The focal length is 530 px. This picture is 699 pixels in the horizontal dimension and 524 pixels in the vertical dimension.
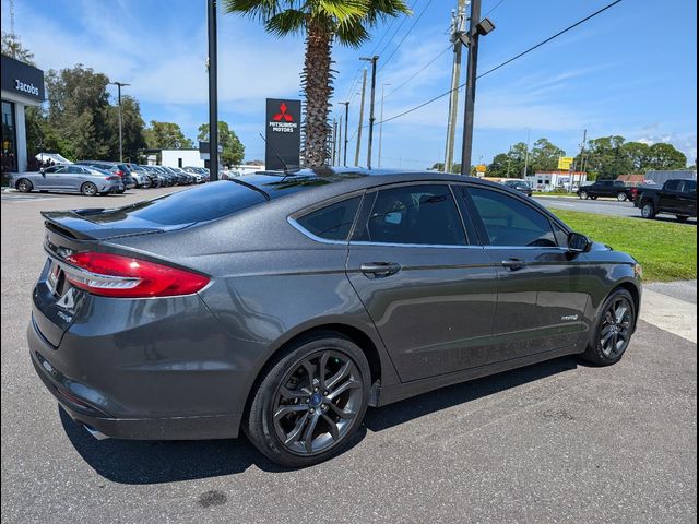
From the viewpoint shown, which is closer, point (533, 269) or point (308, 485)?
point (308, 485)

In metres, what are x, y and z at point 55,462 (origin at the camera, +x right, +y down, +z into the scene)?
(-1.52, 1.04, 2.74)

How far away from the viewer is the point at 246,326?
250cm

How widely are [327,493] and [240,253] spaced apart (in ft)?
4.14

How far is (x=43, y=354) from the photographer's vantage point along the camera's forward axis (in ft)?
8.66

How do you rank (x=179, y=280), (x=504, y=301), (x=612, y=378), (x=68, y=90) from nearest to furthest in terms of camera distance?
(x=179, y=280) → (x=504, y=301) → (x=612, y=378) → (x=68, y=90)

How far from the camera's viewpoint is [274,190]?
3.12m

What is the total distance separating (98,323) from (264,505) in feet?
3.74

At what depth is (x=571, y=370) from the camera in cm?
446

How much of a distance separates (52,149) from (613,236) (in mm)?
56378

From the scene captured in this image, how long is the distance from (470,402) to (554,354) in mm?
852

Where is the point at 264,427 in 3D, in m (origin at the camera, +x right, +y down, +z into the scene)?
(-0.43, 0.83, 2.67)

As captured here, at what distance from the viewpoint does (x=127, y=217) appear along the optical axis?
3.02 m

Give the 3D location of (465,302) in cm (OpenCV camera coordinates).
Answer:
(73, 26, 332)

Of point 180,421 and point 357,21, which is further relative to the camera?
point 357,21

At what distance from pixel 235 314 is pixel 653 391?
3.37m

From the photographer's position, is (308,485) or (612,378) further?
(612,378)

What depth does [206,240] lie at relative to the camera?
254 centimetres

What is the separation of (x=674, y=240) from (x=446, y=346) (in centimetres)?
1218

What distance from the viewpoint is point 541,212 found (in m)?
4.11

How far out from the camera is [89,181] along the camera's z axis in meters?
25.4

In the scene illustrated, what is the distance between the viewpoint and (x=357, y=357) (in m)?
2.93

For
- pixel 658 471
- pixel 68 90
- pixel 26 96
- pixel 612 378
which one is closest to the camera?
pixel 658 471
